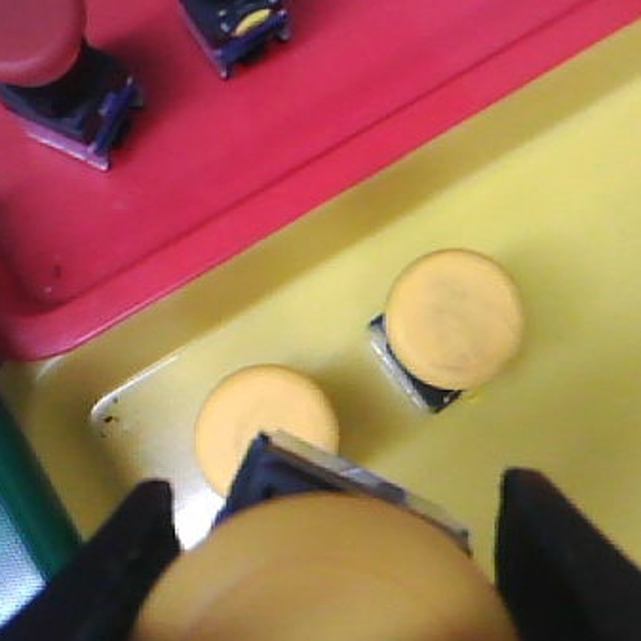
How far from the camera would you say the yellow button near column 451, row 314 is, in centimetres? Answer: roughly 25.1 centimetres
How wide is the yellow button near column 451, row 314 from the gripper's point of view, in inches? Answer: roughly 1.5 inches
